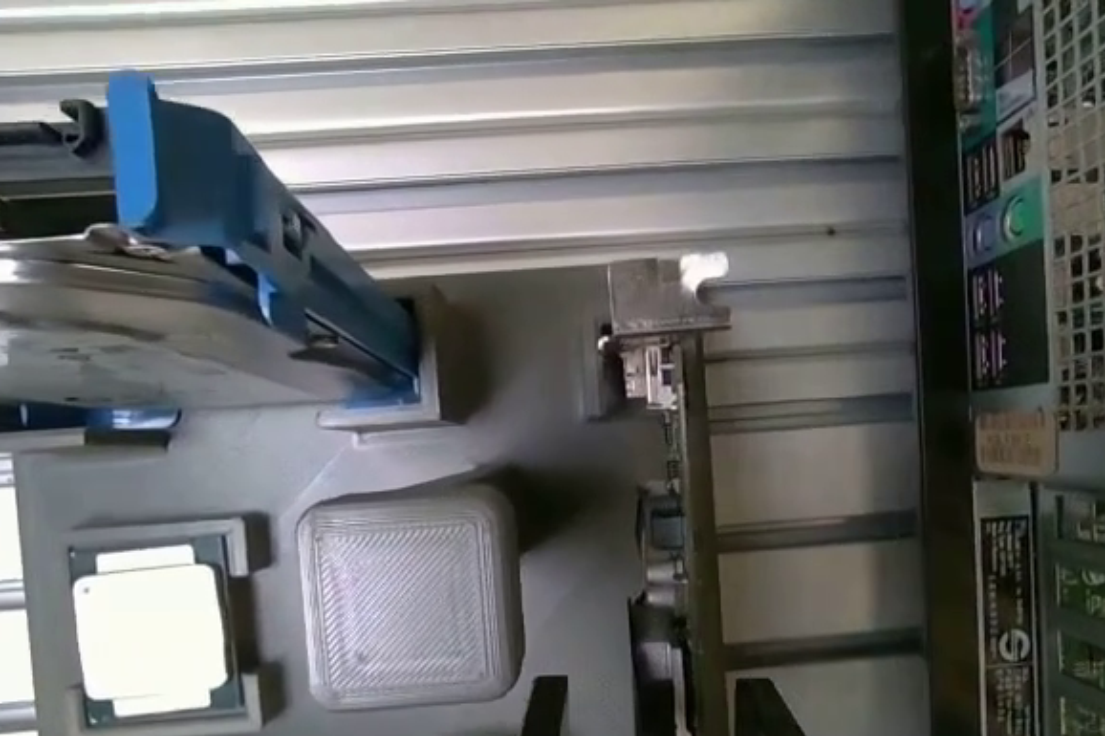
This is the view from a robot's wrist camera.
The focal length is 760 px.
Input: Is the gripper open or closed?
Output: Open, with a gap between its fingers.
Input: need width of the square grey block located at (406, 597)
Tell me briefly.
Output: I'd put it at 2.9 centimetres.
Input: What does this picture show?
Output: Computer parts, including a processor chip, an upright circuit card and a blue-framed metal part, sit on a grey holder over a ridged metal surface, with computer hardware along the right side.
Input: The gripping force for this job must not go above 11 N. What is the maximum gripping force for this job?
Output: The maximum gripping force is 11 N.
